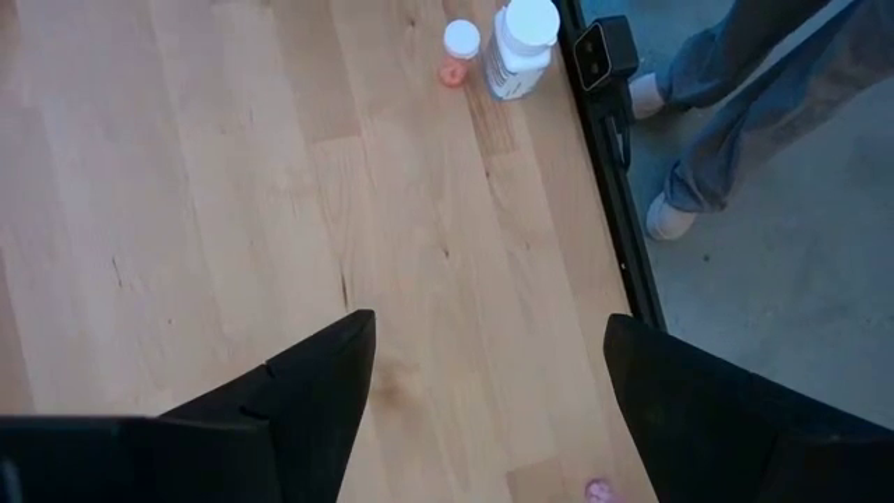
> If the gripper travels 50 centimetres the way it's pointing, do its fingertips pass the point level with the white bottle at pixel (525, 49)? Return a boolean.
true
> to line up with the white bottle at pixel (525, 49), should the gripper go left or right?
right
> What's the vertical direction in the image for the gripper to retreat from the white bottle at pixel (525, 49)?
down
